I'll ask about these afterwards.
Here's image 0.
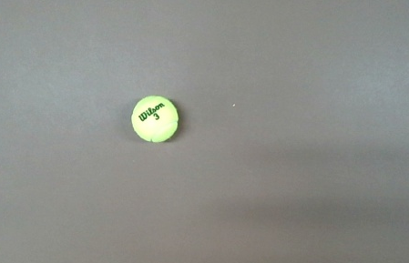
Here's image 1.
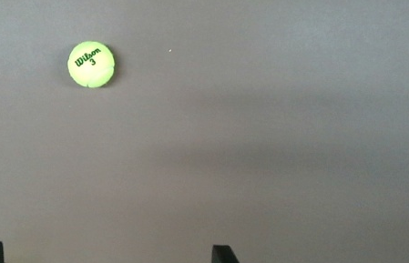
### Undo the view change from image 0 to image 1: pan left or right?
Left

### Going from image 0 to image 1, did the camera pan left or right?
Right

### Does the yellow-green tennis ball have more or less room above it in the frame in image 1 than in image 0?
Less

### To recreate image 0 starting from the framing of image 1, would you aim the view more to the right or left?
Left

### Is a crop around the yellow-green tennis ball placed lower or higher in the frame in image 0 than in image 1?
Lower

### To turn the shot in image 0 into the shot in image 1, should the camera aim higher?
No

